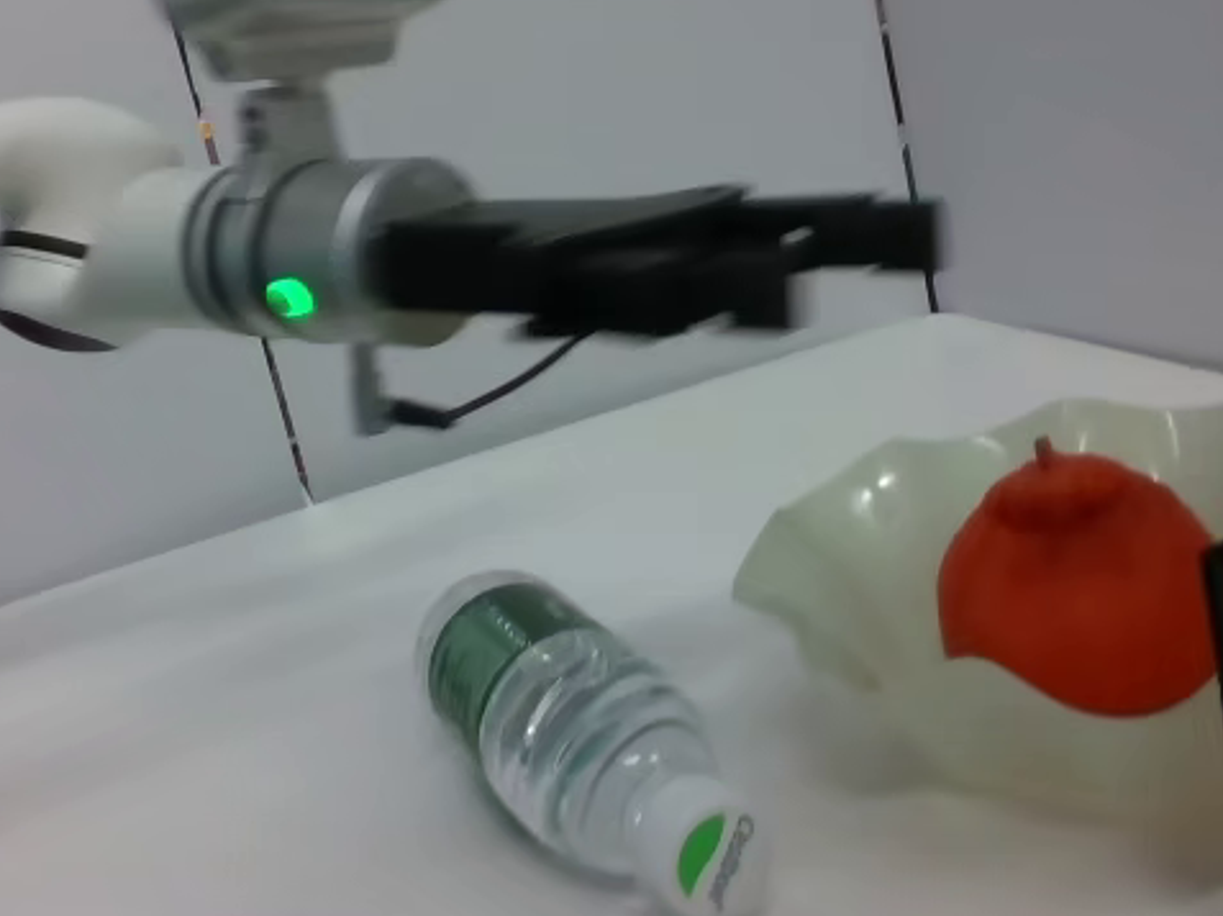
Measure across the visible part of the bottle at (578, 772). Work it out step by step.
Actual size ~ 6.1 cm
Edges: (521, 830), (670, 681)
Size in the image = sqrt((670 - 521)**2 + (830 - 681)**2) = 211 px
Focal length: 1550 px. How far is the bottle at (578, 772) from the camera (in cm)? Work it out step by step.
Distance from the camera = focal length * actual size / size in the image = 1550 * 6.1 / 211 = 44.8 cm
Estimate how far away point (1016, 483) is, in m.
0.480
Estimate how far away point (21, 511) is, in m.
0.844
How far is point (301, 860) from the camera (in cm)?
49.5
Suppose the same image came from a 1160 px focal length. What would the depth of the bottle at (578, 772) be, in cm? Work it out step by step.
Distance from the camera = focal length * actual size / size in the image = 1160 * 6.1 / 211 = 33.5 cm
